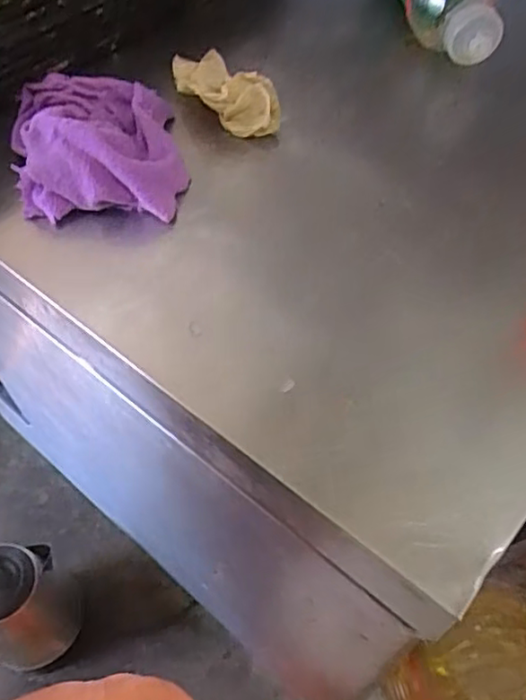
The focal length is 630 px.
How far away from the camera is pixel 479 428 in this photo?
3.056ft

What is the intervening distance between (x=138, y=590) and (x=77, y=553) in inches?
5.25

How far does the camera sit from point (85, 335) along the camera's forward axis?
1.273ft

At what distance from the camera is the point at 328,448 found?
0.96 metres

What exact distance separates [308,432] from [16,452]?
23.90 inches

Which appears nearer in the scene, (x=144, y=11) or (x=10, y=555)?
(x=144, y=11)

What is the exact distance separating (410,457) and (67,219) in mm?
685

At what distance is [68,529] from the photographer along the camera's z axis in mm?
1122

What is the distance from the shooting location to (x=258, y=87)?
1.540ft

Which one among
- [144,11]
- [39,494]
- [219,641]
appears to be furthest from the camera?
[39,494]

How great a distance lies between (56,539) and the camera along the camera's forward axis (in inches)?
44.14

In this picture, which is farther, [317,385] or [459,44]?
[317,385]

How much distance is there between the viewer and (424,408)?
0.93 meters

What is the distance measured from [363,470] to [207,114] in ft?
2.06

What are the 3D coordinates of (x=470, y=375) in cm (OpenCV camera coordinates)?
(29.9, 3.8, 90.7)

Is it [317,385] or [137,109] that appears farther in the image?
[317,385]

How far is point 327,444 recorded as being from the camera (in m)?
0.96

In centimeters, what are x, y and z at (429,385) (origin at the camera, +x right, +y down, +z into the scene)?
(24.3, 5.3, 91.9)

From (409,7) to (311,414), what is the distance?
1.840ft

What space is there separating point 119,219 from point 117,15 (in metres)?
0.22

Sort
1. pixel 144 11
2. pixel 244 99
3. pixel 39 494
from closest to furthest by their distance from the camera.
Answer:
pixel 244 99 < pixel 144 11 < pixel 39 494

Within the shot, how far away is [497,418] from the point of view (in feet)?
3.02

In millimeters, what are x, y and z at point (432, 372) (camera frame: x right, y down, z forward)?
(245, 34, 911)
